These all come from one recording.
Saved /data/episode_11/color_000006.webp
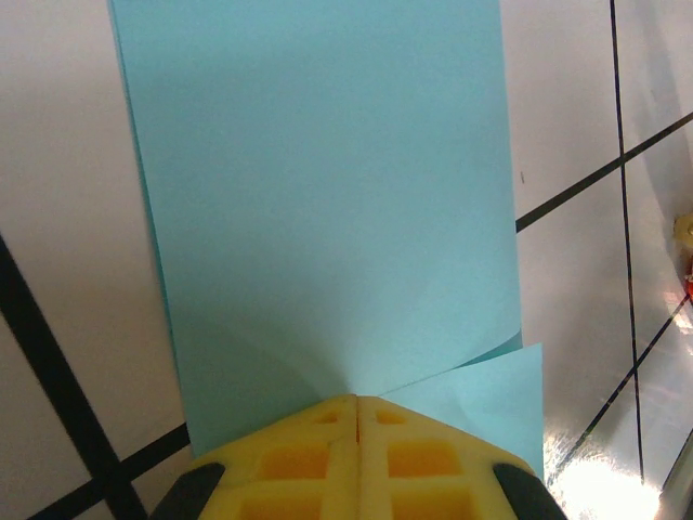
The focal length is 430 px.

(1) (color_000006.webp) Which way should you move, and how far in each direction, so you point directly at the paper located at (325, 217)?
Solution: 0.5 cm left, then 4.2 cm up
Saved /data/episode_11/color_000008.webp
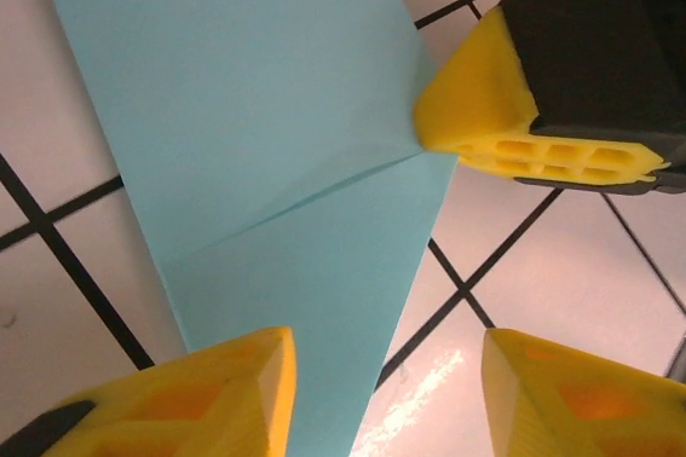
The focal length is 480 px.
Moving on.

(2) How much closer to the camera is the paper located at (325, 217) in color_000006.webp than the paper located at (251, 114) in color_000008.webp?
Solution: 8.0 cm
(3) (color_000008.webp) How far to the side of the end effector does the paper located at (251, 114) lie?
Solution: 4.7 cm left
